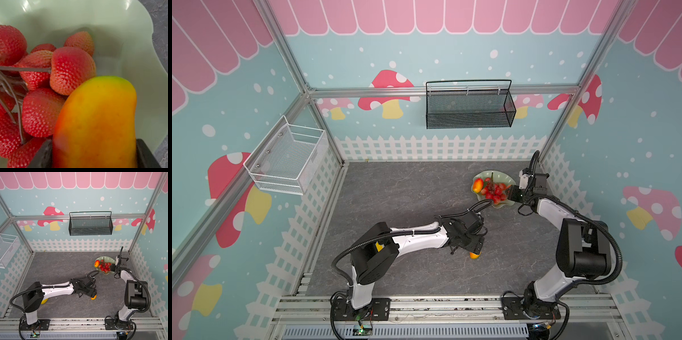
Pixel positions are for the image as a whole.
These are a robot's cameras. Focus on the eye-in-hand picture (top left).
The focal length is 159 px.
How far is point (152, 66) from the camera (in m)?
0.12
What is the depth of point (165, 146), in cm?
15.9
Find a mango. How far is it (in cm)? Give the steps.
Position in the image: (92, 102)
Endpoints: (53, 142), (135, 142)
Apparent size = 135 − 53 = 82 px
Physical size ≈ 4.3 cm
Depth = focal length × physical size ÷ apparent size = 159 × 4.3 ÷ 82 = 8.3 cm
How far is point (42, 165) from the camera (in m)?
0.07
